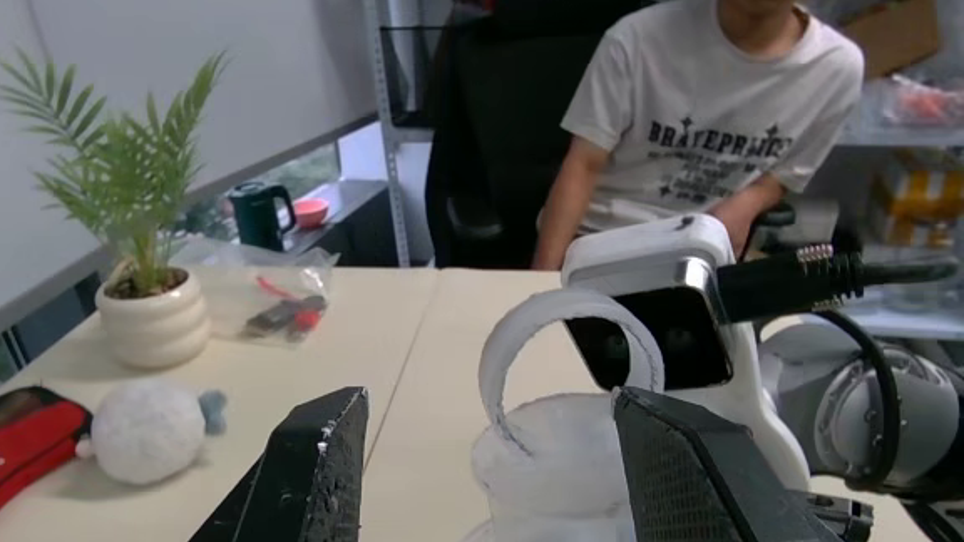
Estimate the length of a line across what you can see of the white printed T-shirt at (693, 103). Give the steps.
Actual size ≈ 47.2 cm
Edges: (566, 128), (862, 71)
Size in the image = √((862 - 566)² + (128 - 71)²) = 301 px
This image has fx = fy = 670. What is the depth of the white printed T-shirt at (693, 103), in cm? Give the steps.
Distance = focal length · actual size / size in the image = 670 · 47.2 / 301 = 105.1 cm
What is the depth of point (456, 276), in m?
0.779
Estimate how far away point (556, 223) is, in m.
1.177
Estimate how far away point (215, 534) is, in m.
0.069
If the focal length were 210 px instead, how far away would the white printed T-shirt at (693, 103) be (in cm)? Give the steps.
Distance = focal length · actual size / size in the image = 210 · 47.2 / 301 = 32.9 cm
